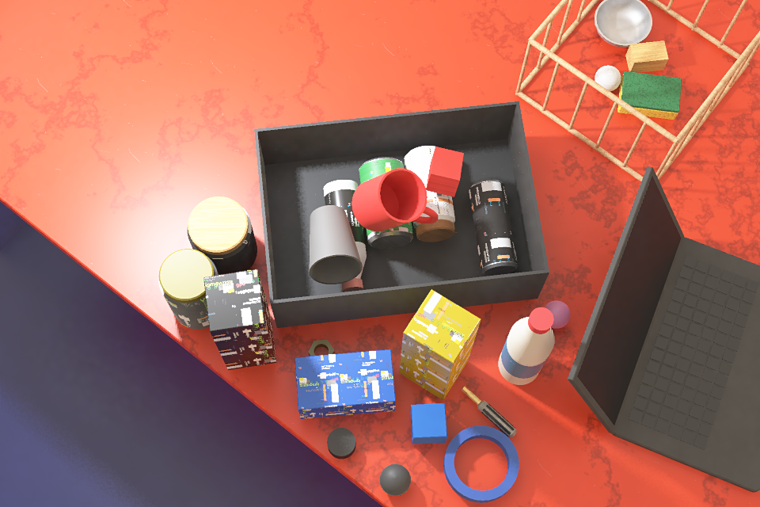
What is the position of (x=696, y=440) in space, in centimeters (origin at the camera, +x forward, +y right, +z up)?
(163.0, 43.8, -25.8)

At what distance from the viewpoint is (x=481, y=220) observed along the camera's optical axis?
1697mm

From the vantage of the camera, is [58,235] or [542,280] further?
[58,235]

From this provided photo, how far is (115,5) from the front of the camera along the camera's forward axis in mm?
1866

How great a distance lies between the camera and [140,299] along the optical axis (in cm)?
170.5

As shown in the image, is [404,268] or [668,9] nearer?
[404,268]

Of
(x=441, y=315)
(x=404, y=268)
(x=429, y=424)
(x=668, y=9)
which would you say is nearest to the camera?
(x=441, y=315)

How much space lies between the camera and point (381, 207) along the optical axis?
157.3 centimetres

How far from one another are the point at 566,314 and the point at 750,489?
343 millimetres

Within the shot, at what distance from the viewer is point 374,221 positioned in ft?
5.302

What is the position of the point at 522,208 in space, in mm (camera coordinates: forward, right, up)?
(1730, 209, 66)

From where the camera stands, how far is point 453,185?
1.660 m

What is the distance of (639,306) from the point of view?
1627 mm

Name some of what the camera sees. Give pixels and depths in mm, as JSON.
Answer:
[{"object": "bowl", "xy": [623, 21], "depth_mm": 1859}, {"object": "mug", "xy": [396, 200], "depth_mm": 1675}]

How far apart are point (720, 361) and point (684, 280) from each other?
0.417ft

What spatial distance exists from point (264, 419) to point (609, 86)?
3.206 ft

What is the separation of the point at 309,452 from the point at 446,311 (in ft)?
2.987

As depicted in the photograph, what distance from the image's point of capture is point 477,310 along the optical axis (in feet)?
5.586
